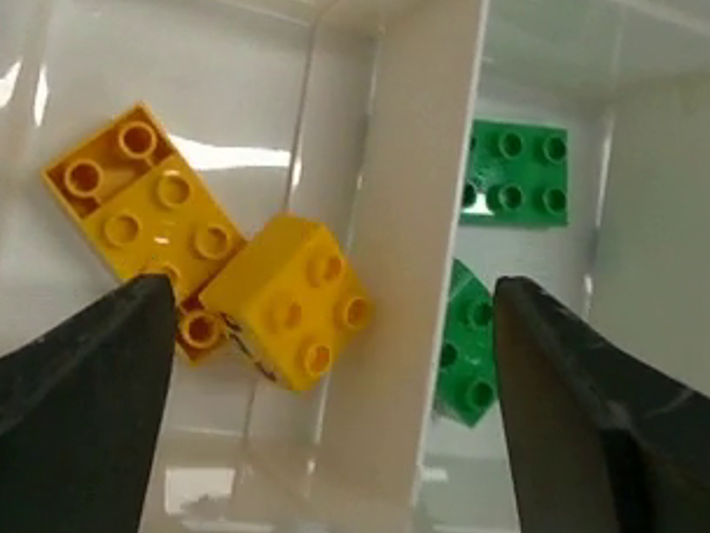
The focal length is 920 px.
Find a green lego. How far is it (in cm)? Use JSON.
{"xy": [519, 162], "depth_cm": 28.2}
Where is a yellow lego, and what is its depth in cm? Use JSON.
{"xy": [290, 300], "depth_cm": 22.0}
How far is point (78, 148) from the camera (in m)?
0.224
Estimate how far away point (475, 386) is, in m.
0.260
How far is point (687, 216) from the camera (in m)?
0.264
